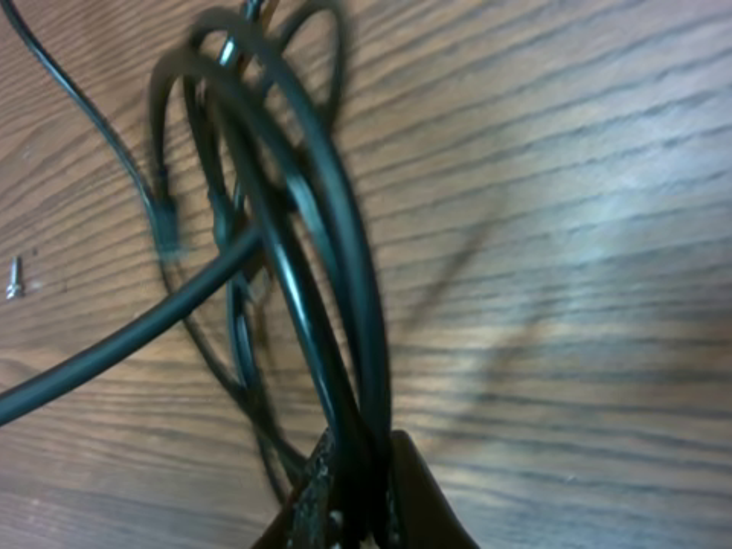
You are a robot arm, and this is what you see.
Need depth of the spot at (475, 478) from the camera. Approx. 15 centimetres
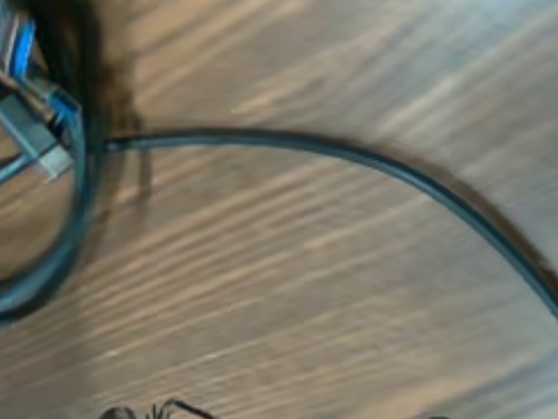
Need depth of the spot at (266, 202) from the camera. Approx. 21 centimetres
